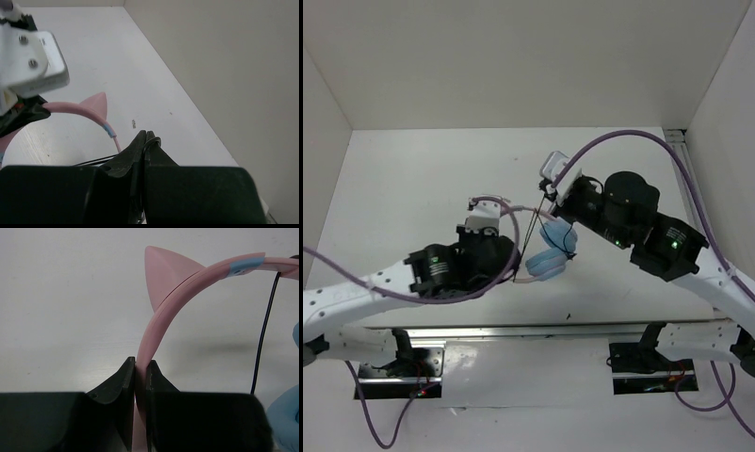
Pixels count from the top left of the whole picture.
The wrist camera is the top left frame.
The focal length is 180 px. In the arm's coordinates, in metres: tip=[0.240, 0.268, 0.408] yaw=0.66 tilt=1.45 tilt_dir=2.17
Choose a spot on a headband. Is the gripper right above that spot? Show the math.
Headband: at (79, 110)
Where the gripper would land: (80, 194)
Gap right in the image ≈ -0.054 m
Gap up in the image ≈ 0.081 m
Image right, in the arm's axes = (cos(yaw), sin(yaw)) = (cos(0.66), sin(0.66)) = (0.790, 0.613)
Image up, in the arm's axes = (-sin(yaw), cos(yaw)) = (-0.613, 0.790)
Move = gap right × image right + gap up × image up = -0.054 × (0.790, 0.613) + 0.081 × (-0.613, 0.790) = (-0.092, 0.031) m
Goal = tip + move = (0.240, 0.268) + (-0.092, 0.031) = (0.148, 0.299) m
Distance to move = √((-0.092)² + 0.031²) = 0.097 m
Lined up (within 0.02 m)? 0.097 ≥ 0.02, so no
